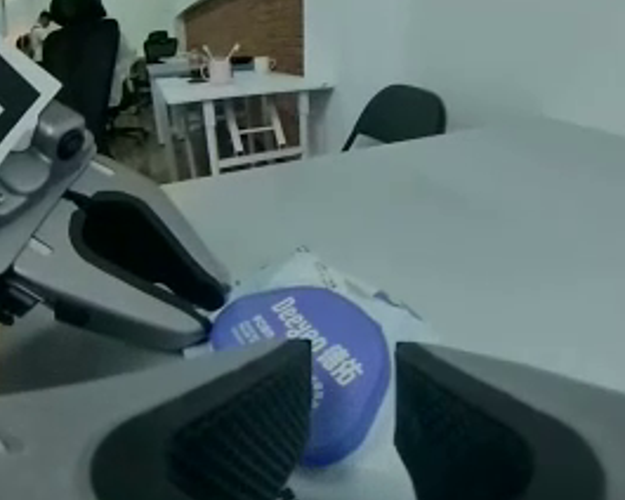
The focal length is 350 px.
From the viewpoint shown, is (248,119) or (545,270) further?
(248,119)

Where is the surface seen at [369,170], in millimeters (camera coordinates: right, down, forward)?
(73, -101, 447)

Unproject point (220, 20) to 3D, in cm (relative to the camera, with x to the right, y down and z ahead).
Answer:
(-94.7, -214.0, 292.0)

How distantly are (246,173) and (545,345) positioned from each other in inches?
14.73

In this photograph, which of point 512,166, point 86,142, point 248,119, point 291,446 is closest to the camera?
point 291,446

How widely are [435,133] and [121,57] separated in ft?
3.60

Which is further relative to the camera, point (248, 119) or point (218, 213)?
point (248, 119)

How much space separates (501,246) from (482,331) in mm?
109

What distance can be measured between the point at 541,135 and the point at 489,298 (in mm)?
512

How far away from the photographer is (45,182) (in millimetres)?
158

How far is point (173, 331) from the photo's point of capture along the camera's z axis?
7.16 inches

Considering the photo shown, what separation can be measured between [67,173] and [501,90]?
0.95 m

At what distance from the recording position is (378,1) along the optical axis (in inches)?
37.61

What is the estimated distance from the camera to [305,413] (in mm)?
114

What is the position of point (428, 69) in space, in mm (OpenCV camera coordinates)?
(363, -563, 984)

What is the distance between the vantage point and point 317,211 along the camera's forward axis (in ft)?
1.19

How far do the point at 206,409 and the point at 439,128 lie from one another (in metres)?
0.80

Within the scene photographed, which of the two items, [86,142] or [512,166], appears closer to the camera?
[86,142]

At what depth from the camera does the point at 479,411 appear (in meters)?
0.07

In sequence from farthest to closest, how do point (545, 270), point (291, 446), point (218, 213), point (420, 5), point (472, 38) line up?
1. point (420, 5)
2. point (472, 38)
3. point (218, 213)
4. point (545, 270)
5. point (291, 446)

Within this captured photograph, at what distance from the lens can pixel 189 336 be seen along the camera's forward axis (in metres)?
0.19

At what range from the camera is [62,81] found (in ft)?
3.30

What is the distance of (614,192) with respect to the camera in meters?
0.35
